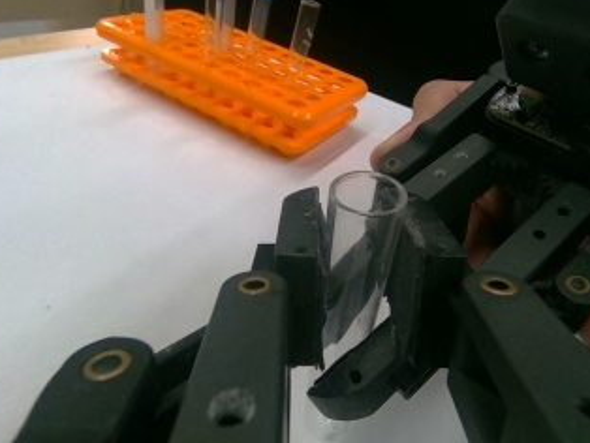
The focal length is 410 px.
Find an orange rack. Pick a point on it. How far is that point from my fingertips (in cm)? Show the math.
Where the fingertips would meet: at (344, 244), depth ≈ 11.4 cm
Orange rack: at (280, 98), depth ≈ 32.9 cm
Forward = object depth − fingertip depth = 32.9 − 11.4 = 21.5 cm
Right of the fingertips ≈ -3.3 cm
Down from the fingertips ≈ -10.4 cm
Straight-line distance = √(forward² + right² + down²) = √(21.5² + (-3.3)² + (-10.4)²) = 24.1 cm
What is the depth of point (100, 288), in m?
0.212
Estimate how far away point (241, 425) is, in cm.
4.7
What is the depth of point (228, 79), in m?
0.336
